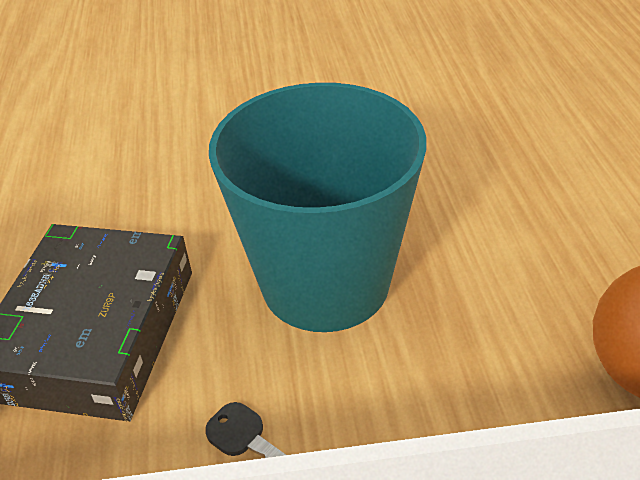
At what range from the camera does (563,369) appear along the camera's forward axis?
1.020 ft

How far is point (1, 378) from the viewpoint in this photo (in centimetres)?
29.5

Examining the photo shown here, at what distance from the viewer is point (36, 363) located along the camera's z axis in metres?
0.292

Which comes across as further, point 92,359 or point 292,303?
point 292,303

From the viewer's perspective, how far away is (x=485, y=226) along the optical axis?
0.377 m

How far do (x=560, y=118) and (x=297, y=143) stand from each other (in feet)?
0.622

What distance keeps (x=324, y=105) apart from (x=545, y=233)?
0.133m

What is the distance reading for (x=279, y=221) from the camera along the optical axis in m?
0.271

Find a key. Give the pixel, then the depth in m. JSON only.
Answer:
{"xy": [239, 432], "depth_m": 0.292}

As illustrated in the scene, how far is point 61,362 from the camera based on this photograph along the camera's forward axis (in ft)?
0.958

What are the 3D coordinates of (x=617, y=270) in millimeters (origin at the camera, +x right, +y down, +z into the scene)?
(143, 15, 351)

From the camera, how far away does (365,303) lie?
0.322m

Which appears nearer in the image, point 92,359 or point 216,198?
point 92,359

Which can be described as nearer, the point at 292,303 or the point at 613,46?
the point at 292,303

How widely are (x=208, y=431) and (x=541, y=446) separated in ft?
0.456

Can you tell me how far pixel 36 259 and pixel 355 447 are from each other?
0.198 meters

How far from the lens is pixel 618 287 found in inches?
11.17

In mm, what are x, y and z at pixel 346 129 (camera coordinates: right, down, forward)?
(12, -51, 335)
